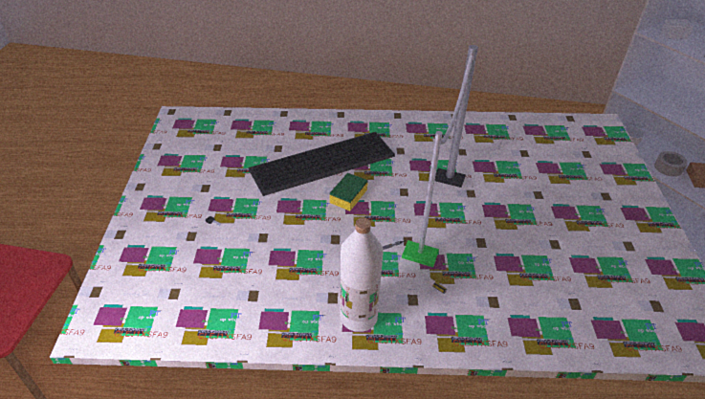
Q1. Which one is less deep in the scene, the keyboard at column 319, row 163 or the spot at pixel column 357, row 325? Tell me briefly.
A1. the spot at pixel column 357, row 325

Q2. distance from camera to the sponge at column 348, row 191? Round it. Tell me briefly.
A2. Looks like 1.6 m.

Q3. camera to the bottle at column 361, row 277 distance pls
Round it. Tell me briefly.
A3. I'd estimate 1.2 m.

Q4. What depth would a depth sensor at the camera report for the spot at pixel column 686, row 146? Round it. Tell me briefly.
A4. It's roughly 2.5 m from the lens.

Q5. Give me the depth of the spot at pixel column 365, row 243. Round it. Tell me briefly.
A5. The camera is 1.1 m from the spot at pixel column 365, row 243.

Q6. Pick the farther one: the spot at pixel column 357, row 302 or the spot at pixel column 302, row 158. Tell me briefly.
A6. That's the spot at pixel column 302, row 158.

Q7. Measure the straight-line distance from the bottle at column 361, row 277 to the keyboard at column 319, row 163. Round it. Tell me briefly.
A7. They're about 0.6 m apart.

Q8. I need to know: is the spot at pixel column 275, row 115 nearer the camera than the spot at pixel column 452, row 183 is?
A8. No.

